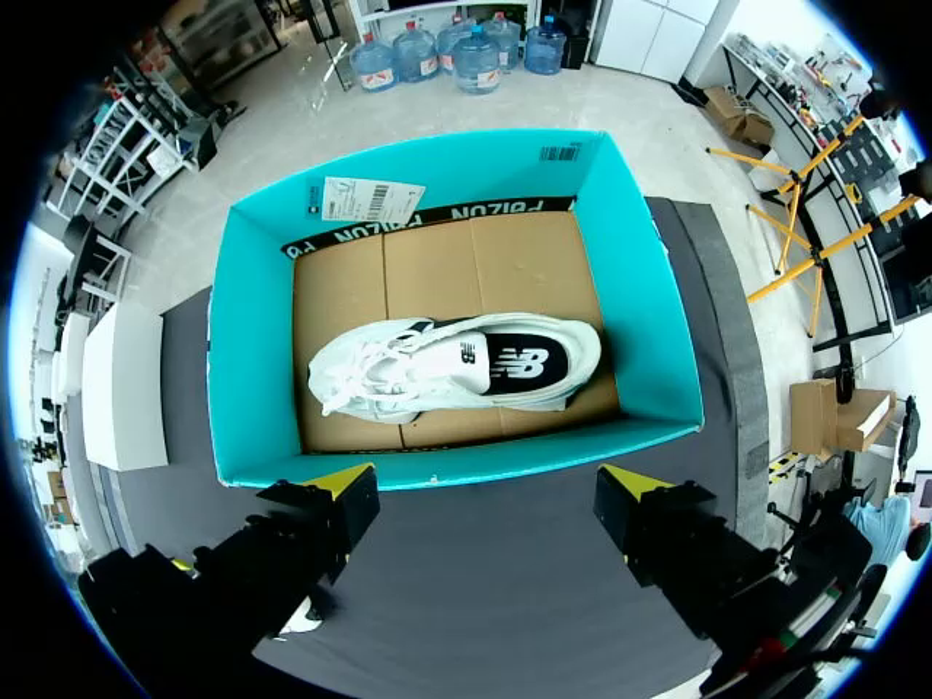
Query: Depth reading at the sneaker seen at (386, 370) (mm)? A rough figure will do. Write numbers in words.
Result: two hundred fifty-five millimetres
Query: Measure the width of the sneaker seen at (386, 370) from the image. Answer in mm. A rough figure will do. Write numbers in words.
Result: seventy-three millimetres
